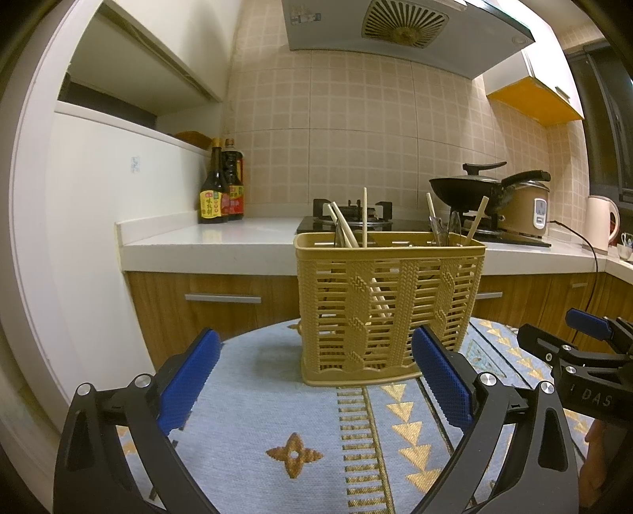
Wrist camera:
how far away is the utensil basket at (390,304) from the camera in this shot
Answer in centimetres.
19.8
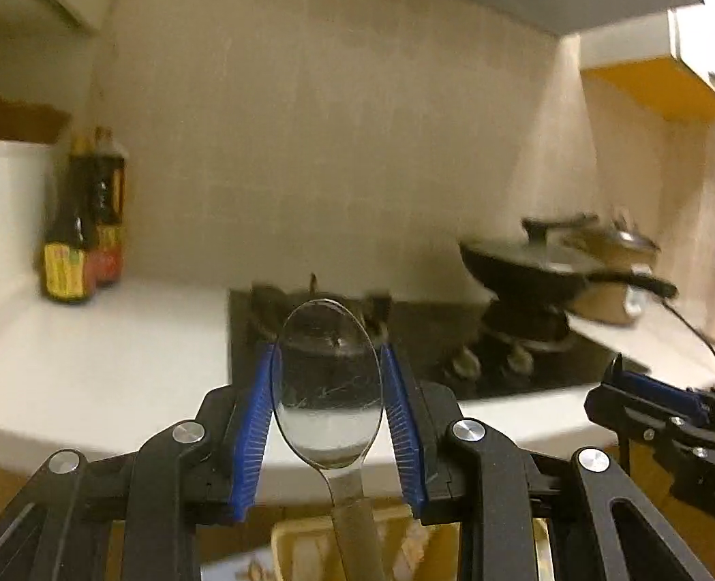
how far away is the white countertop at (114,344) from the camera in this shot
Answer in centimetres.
47.6
